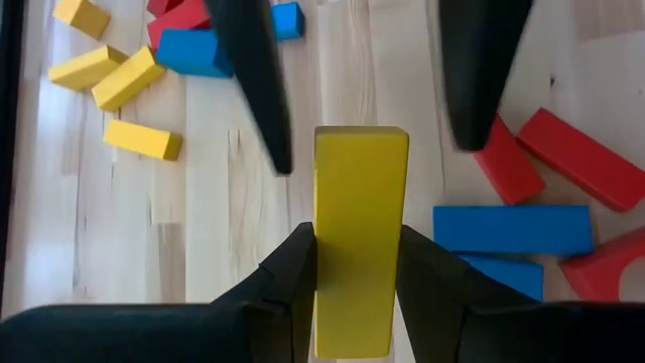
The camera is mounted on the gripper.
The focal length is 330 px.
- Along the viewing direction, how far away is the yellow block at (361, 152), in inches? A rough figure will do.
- 3 inches.
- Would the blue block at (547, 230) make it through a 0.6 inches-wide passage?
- No.
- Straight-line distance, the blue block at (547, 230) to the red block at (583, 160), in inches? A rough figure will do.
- 2 inches.
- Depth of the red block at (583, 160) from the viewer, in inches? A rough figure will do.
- 8 inches.
